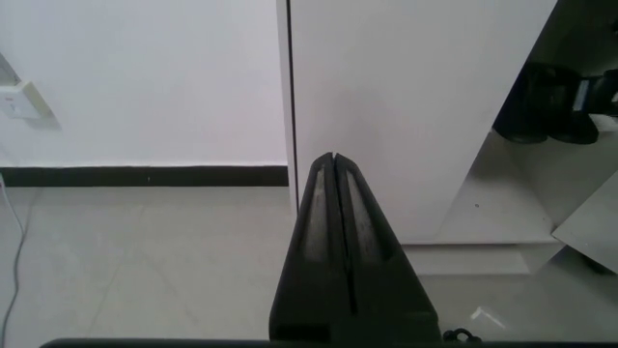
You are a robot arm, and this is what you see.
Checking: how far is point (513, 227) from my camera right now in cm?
53.0
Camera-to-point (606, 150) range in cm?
42.8
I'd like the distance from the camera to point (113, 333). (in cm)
52.4
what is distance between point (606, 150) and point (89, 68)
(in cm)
81.8
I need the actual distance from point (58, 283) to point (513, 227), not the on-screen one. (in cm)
83.8
